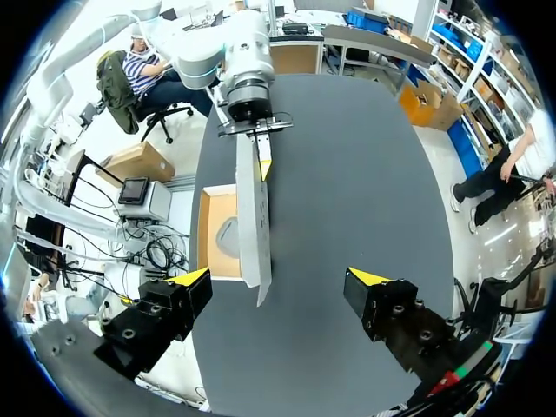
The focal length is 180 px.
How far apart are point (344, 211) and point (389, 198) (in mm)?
132

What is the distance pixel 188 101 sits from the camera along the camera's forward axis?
113.9 centimetres

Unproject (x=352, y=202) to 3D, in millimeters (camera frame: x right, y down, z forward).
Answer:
(165, -14, 396)

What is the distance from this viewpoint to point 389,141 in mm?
453

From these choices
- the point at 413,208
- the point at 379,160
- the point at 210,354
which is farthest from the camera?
the point at 379,160

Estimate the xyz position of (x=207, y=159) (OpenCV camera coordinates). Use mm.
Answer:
(-197, -134, 455)

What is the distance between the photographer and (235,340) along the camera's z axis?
31.0 centimetres

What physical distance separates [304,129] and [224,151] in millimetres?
227

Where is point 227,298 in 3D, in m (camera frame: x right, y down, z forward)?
(-0.112, 0.188, 0.341)

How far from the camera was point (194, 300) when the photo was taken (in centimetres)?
8.0

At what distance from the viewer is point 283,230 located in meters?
0.384

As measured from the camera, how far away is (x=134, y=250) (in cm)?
93.0

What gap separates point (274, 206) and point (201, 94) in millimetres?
1275

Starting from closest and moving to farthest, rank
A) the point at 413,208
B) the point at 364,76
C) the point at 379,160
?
1. the point at 413,208
2. the point at 379,160
3. the point at 364,76

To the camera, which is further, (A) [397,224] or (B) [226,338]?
(A) [397,224]

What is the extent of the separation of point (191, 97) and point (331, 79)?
3.621 ft

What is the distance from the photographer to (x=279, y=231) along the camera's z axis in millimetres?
384

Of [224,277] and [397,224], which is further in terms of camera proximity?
[397,224]

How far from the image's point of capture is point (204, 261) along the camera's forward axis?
0.359 meters

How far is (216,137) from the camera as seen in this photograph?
1.570 ft

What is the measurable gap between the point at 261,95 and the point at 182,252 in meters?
1.089

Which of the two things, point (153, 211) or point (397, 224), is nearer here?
point (397, 224)

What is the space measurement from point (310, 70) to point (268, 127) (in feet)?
4.603
